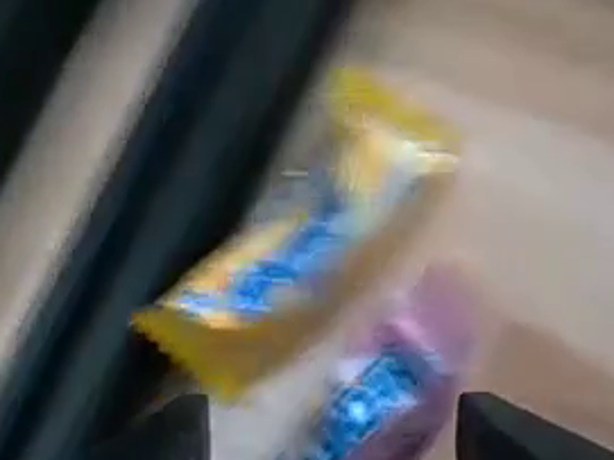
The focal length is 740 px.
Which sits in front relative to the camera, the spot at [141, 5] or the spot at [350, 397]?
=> The spot at [350, 397]
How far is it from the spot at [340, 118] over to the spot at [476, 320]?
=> 40 millimeters
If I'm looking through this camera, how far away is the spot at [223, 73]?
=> 132 millimeters
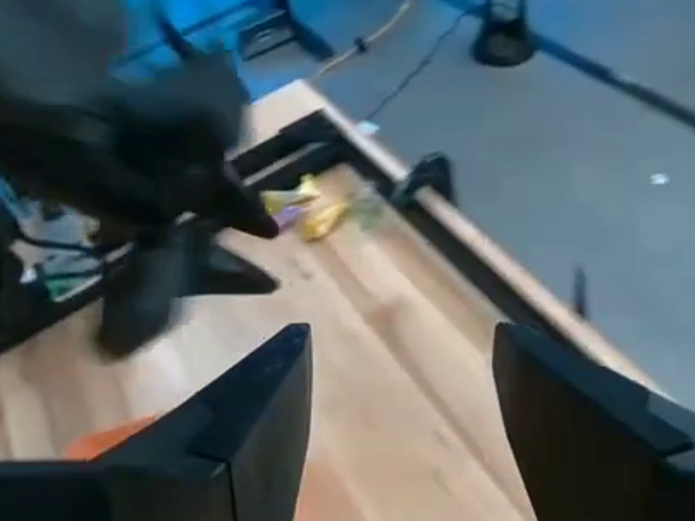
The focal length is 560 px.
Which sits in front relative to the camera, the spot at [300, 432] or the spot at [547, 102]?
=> The spot at [300, 432]
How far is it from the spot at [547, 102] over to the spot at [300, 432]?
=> 2084 millimeters
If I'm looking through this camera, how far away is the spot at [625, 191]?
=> 1653 millimeters
